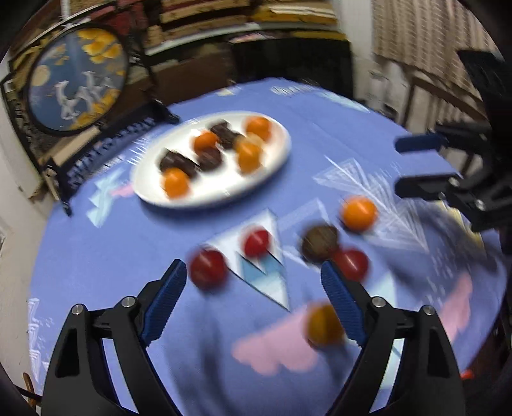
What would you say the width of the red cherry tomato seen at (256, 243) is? 2.3 cm
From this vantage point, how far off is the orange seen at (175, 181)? 23.8 cm
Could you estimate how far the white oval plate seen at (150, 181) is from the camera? 28.0 cm
